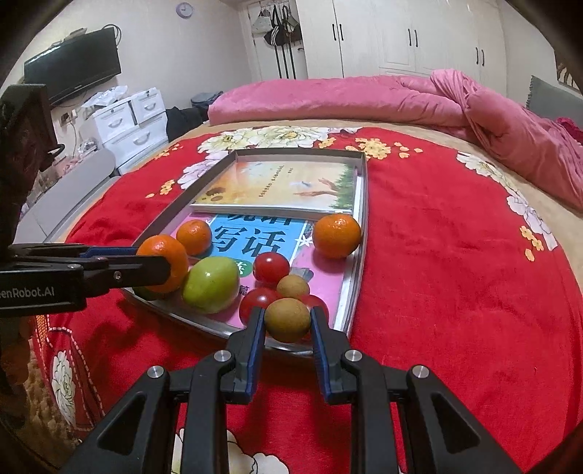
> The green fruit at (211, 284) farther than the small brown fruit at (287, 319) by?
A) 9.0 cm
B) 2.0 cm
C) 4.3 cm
C
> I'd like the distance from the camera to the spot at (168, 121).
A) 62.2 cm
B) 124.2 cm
B
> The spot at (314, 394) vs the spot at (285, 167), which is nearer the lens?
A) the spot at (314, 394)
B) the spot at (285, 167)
A
